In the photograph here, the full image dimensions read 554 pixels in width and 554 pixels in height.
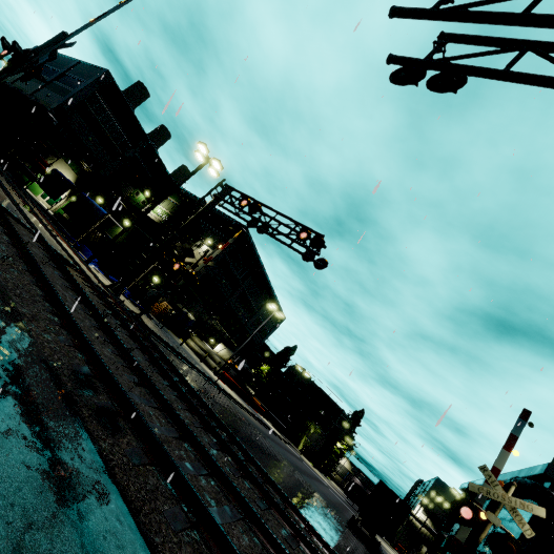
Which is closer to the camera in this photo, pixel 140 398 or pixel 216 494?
pixel 216 494

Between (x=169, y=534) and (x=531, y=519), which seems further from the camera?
(x=531, y=519)

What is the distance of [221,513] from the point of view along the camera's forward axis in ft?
16.6

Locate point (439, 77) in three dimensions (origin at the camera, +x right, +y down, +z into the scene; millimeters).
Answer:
(3107, -3845, 6844)

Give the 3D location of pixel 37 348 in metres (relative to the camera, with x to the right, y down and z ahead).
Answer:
(-3.51, 1.05, 4.64)

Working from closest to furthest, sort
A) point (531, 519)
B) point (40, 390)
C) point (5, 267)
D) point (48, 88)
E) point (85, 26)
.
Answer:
point (40, 390) → point (5, 267) → point (85, 26) → point (531, 519) → point (48, 88)

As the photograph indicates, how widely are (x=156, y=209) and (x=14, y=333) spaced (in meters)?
45.9

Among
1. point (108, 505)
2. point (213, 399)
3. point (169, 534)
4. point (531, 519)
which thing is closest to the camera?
point (108, 505)

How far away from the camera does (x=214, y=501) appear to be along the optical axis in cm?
527

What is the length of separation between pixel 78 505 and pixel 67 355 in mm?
3007

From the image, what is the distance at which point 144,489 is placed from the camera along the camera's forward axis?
12.4 feet

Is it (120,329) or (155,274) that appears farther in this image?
(155,274)

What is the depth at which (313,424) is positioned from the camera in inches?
2683

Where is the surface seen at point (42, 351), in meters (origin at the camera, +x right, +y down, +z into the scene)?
(-3.48, 1.11, 4.70)

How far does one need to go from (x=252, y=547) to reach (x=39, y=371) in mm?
4070

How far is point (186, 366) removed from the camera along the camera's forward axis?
21.1 metres

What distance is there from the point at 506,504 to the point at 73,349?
13.0m

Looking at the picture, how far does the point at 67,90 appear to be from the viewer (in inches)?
1427

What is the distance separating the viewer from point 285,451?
110ft

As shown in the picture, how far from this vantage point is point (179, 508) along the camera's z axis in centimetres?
387

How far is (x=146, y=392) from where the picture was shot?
7.24 meters

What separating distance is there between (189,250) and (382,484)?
2726 centimetres

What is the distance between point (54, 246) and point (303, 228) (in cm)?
1056
